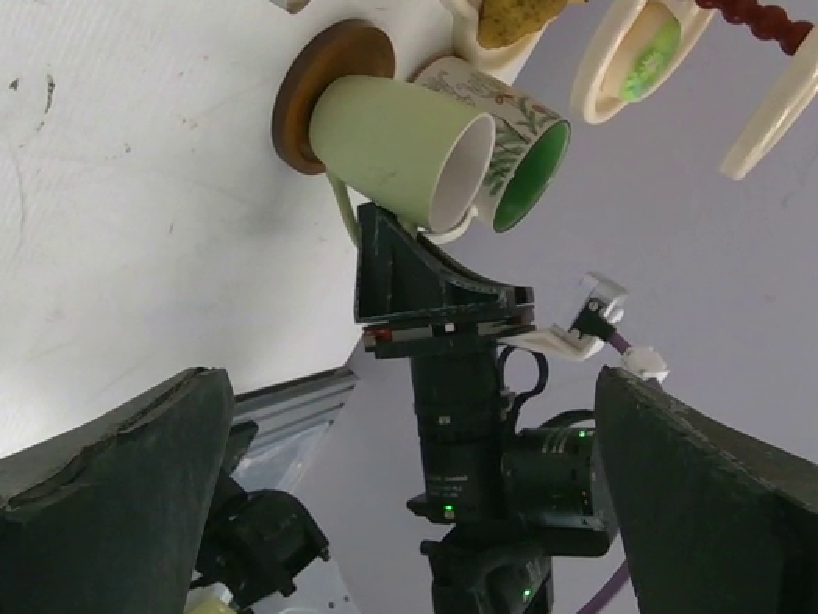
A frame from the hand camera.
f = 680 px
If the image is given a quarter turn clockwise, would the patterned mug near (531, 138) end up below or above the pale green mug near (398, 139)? Below.
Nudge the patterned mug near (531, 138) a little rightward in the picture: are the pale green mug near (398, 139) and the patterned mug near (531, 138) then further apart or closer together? Further apart.
